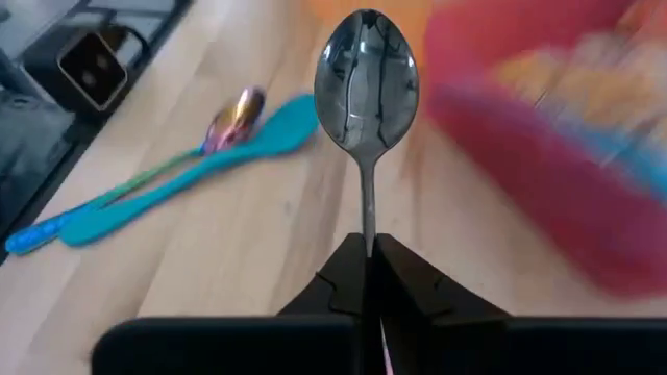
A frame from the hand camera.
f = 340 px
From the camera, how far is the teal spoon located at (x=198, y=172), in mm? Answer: 215 millimetres
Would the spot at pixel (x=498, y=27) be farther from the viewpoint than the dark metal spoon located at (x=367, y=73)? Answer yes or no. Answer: yes
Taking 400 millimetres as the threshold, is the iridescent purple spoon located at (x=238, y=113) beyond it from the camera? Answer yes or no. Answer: no
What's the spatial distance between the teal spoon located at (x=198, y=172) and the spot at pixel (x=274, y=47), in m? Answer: 0.150 metres
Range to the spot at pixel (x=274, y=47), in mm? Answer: 302 millimetres
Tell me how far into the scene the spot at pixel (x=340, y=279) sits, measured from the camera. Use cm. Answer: 7.2 centimetres
